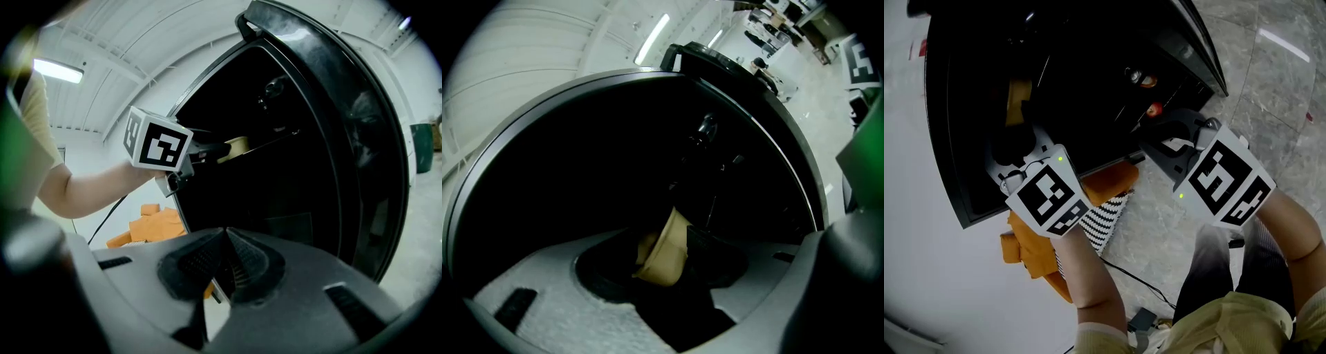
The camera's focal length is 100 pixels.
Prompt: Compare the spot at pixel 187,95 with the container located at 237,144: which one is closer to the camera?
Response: Pretty sure it's the spot at pixel 187,95.

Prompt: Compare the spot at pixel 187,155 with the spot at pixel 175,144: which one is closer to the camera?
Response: Pretty sure it's the spot at pixel 175,144.

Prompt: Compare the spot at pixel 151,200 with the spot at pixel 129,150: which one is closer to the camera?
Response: Pretty sure it's the spot at pixel 129,150.

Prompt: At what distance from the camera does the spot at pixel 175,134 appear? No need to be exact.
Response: About 12 cm from the camera.

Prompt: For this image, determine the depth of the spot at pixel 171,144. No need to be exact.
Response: Looks like 13 cm.

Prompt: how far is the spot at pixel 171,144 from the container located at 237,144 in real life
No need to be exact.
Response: I get 16 cm.

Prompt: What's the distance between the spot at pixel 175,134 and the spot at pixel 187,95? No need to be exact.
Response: approx 12 cm

